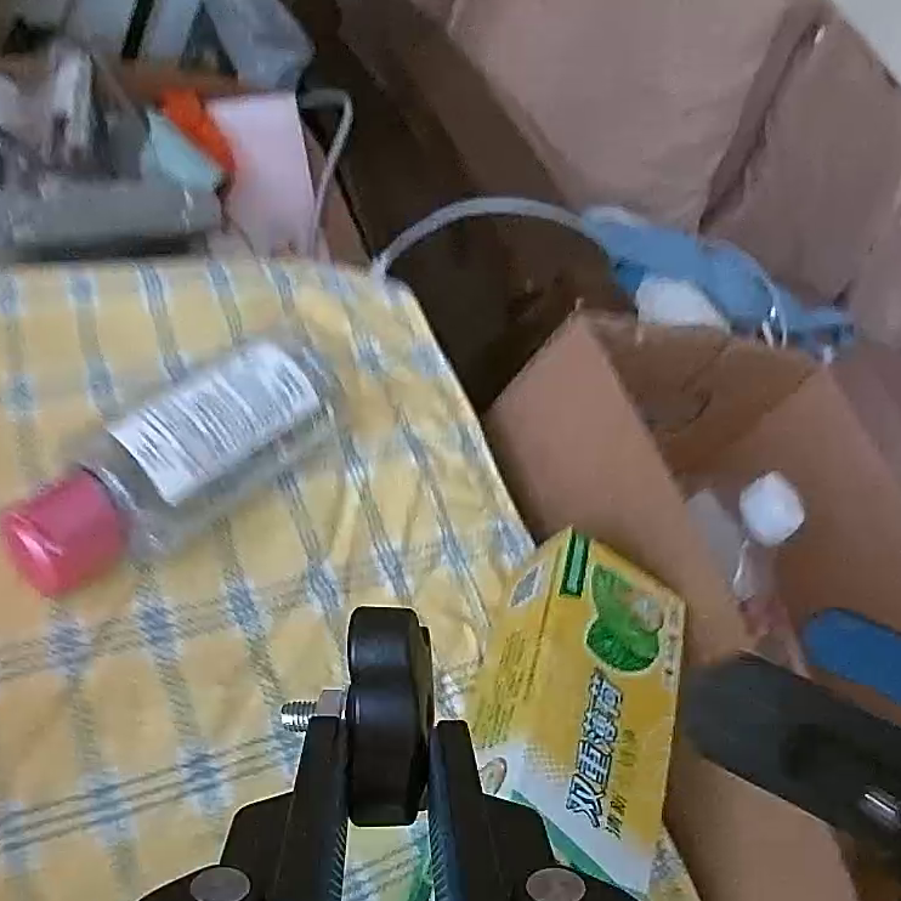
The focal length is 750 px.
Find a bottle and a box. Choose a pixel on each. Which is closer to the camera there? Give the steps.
Bottle: pixel (197, 448), depth ~ 21.6 cm
Box: pixel (622, 420), depth ~ 28.1 cm
Depths: 21.6 < 28.1
Closer to the camera: bottle
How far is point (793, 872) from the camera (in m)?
0.228
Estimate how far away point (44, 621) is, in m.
0.202
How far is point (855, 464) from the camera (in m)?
0.415
